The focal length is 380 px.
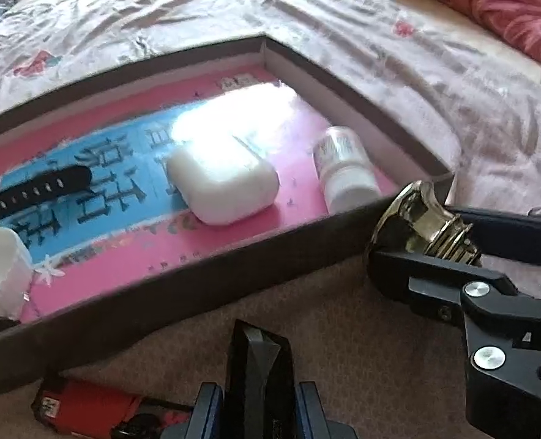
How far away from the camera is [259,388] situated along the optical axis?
0.104 m

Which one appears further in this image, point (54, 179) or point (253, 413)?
point (54, 179)

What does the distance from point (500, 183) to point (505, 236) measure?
115 millimetres

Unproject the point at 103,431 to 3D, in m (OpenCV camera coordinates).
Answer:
(-0.062, 0.075, 0.112)

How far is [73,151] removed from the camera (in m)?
0.234

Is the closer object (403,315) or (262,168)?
(403,315)

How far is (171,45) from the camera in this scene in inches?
15.65

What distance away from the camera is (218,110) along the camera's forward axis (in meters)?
0.259

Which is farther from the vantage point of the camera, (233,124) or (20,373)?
(233,124)

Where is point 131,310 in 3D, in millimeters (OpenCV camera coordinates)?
(-49, 31, 125)

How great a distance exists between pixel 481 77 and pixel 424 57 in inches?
2.77

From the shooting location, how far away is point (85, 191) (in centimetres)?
20.1

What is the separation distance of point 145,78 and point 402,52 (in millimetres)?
285

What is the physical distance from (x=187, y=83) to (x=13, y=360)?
0.809 ft

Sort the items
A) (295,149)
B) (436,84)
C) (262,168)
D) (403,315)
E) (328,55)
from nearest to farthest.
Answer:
1. (403,315)
2. (262,168)
3. (295,149)
4. (436,84)
5. (328,55)

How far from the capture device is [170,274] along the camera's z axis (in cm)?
12.1

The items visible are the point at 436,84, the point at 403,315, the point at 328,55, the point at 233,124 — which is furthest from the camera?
the point at 328,55

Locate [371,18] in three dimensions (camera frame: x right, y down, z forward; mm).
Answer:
(138, -289, 466)

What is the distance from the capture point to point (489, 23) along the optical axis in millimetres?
576

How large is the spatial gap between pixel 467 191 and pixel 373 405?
0.463ft

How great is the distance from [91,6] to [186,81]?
47.7 cm

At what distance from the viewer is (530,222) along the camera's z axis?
0.117 metres

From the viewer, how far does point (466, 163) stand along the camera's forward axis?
242 mm
